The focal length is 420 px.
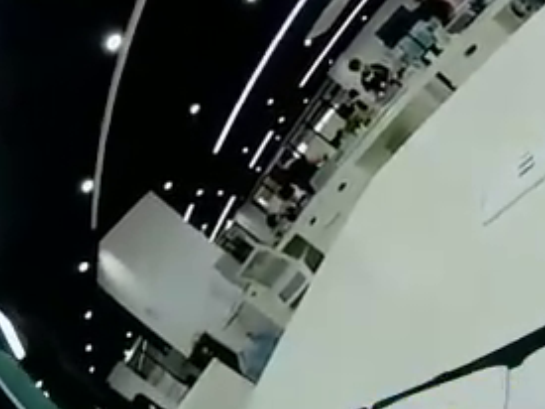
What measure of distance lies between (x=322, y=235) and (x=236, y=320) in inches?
71.62

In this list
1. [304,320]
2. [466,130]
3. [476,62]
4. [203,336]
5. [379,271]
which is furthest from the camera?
[203,336]

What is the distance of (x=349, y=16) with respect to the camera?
5585mm

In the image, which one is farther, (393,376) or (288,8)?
(288,8)

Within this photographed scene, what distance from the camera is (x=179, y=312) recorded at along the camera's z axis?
14.783 feet

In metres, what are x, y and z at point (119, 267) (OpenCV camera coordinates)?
(-1.821, 0.655, 4.641)

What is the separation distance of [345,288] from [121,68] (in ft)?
10.187

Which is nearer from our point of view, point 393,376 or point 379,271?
point 393,376

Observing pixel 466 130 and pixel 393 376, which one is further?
pixel 466 130

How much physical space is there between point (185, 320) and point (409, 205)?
4390 mm

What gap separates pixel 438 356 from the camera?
0.188 metres

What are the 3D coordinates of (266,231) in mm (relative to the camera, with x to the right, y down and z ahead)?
(-77, 327, 5255)

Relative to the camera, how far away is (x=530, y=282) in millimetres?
155

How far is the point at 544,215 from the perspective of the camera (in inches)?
7.09

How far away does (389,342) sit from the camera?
258 mm

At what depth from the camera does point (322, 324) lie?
1.537 ft

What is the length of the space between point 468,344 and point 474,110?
43.5 centimetres

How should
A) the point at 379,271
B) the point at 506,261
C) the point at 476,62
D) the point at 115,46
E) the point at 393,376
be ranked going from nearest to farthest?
the point at 506,261 < the point at 393,376 < the point at 379,271 < the point at 476,62 < the point at 115,46

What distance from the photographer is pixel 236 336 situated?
13.946 ft

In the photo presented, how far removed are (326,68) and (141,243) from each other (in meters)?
3.373

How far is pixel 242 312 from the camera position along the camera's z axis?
13.513 feet

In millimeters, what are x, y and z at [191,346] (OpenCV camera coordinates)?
(-1003, 1541, 4557)

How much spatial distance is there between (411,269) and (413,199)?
179 millimetres
